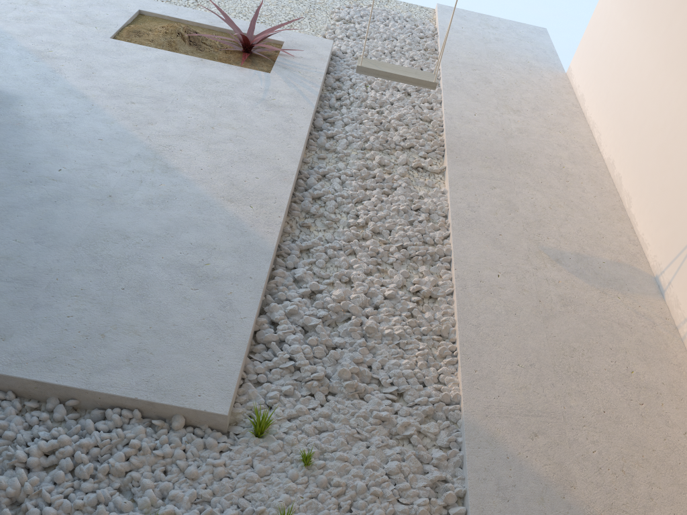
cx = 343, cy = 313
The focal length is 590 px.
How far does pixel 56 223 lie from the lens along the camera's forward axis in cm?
244

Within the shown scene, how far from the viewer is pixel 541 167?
3662 millimetres

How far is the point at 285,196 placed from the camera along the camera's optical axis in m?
2.86

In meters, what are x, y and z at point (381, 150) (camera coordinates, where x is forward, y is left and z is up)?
(3.56, -0.23, 0.98)

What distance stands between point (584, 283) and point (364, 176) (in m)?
1.29

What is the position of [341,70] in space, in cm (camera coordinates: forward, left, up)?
(418, 2, 172)

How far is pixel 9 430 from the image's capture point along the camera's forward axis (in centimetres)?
186

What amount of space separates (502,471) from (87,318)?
1561mm

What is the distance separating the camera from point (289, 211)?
2954mm

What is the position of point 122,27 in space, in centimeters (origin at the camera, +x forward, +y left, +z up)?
(388, 145, 187)

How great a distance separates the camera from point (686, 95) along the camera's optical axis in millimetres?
3084

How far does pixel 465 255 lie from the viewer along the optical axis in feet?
9.47

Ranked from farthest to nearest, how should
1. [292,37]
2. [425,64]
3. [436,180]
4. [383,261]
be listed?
[425,64], [292,37], [436,180], [383,261]

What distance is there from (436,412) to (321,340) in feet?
1.72

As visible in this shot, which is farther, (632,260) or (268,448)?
(632,260)

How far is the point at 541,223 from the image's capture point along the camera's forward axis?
10.5ft

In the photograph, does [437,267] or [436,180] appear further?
[436,180]

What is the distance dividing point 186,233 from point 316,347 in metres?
0.78

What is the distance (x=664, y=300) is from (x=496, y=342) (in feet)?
3.44

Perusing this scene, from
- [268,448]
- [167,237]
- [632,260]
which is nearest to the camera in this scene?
[268,448]

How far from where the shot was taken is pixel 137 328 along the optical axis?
2.13 m

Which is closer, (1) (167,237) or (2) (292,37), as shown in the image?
(1) (167,237)

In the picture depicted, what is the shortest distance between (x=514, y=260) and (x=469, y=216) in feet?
1.20
